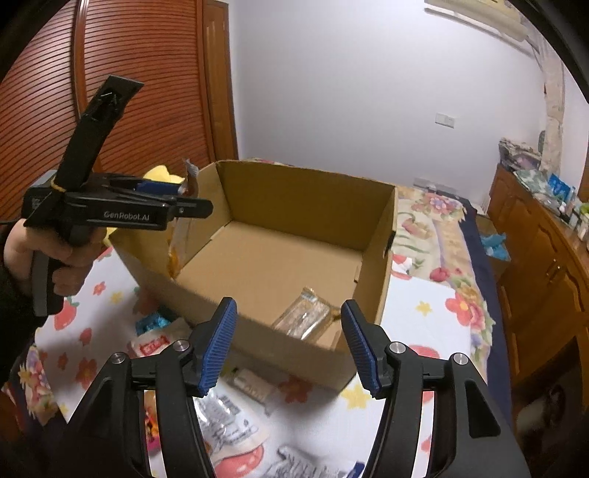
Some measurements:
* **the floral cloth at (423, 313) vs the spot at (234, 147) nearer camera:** The floral cloth at (423, 313).
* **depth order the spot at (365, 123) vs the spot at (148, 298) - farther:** The spot at (365, 123).
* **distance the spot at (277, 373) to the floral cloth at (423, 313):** 206 millimetres.
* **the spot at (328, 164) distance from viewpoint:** 2016 millimetres.
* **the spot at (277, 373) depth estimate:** 216 millimetres.
